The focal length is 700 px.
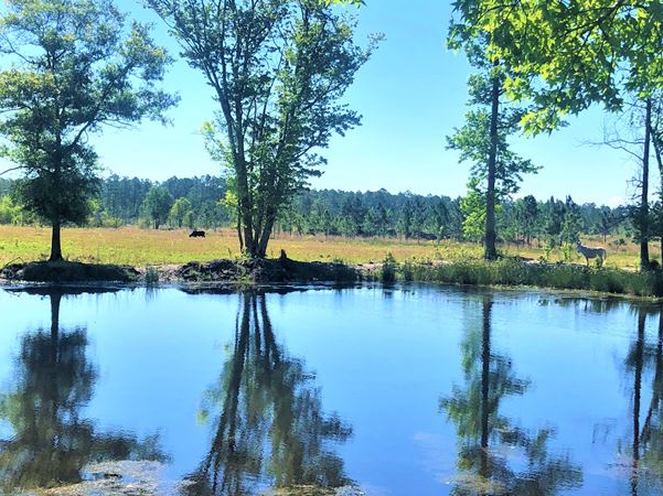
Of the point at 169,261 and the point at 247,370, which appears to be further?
the point at 169,261

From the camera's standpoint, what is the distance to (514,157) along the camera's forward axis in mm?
31557

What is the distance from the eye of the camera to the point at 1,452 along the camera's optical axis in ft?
20.0

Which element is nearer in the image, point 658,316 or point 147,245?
point 658,316

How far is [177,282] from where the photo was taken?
75.9ft

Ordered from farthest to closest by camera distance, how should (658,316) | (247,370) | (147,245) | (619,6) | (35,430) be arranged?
(147,245)
(658,316)
(247,370)
(35,430)
(619,6)

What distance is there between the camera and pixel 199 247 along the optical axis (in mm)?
42798

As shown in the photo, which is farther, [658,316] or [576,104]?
[658,316]

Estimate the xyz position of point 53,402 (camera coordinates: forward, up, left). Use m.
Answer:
(7.84, -1.77, 3.17)

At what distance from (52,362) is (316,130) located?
19995 mm

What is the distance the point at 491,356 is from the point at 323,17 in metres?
20.0

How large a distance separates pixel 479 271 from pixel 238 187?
390 inches

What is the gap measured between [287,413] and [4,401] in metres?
3.18

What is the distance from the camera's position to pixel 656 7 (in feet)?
14.1

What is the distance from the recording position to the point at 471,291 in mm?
23225

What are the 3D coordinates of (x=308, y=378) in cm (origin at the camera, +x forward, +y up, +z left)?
(950, -180, 32)

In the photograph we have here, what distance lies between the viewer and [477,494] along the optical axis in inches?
218

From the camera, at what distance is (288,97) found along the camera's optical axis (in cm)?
2809

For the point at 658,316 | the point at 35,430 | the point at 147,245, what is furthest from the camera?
the point at 147,245

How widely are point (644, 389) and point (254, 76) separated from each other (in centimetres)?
2132

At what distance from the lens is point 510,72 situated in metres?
5.39

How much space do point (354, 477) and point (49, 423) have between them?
10.8 ft

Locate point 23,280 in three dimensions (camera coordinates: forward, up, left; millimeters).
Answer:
(21581, -1018, 9599)
